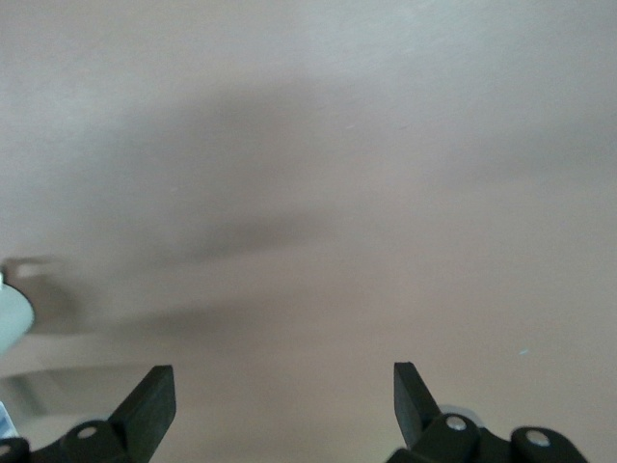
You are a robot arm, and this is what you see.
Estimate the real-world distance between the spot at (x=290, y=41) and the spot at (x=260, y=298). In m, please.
0.264 metres
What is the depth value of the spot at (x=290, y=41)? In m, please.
0.317 metres
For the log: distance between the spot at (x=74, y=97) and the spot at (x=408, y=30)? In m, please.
0.305 metres
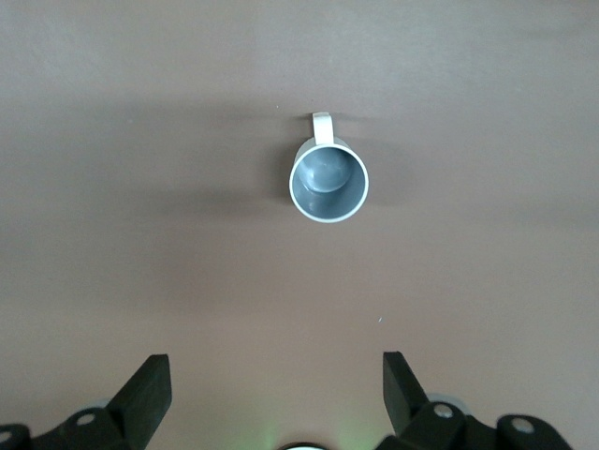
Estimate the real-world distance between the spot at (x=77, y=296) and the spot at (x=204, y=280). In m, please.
0.203 metres
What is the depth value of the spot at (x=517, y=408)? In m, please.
0.608 metres
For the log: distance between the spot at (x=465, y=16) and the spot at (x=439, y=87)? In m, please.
0.076 metres
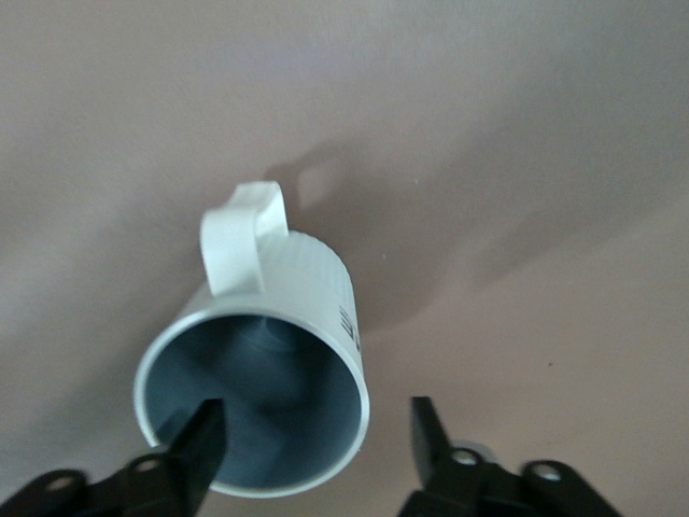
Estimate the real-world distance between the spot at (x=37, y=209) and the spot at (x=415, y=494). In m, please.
0.235 metres
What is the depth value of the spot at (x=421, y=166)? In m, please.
0.215 metres
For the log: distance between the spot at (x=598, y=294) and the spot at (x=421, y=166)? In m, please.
0.131 metres
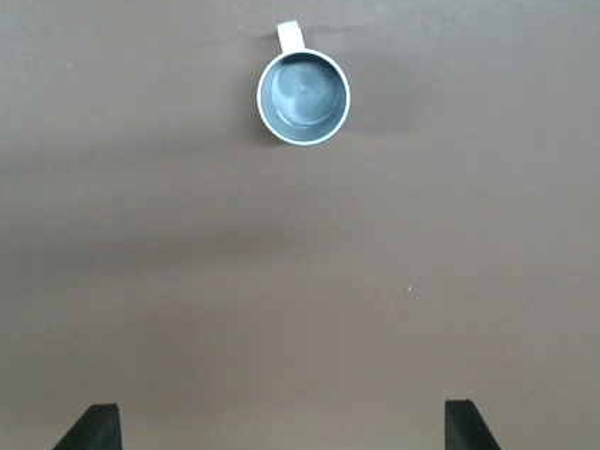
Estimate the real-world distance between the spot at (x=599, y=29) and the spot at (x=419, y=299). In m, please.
0.345 metres
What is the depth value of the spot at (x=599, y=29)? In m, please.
0.539 metres
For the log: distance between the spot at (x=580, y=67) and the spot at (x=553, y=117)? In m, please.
0.056 metres
